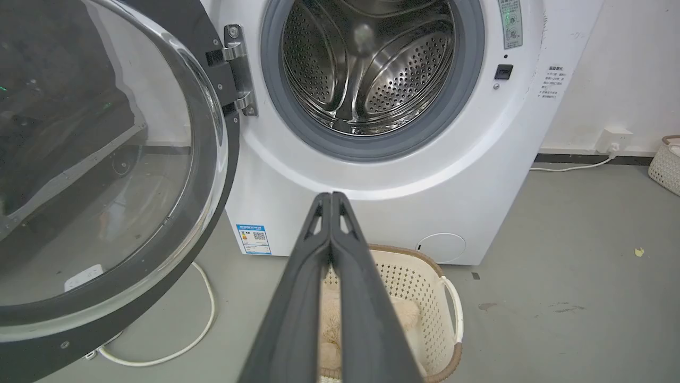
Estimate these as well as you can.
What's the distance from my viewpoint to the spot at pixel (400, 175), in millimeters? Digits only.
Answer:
508
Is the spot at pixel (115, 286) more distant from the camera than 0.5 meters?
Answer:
no
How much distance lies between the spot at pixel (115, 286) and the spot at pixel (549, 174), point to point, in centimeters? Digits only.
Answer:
128.0
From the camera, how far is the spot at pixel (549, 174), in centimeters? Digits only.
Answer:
97.9
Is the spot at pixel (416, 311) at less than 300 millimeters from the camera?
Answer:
no
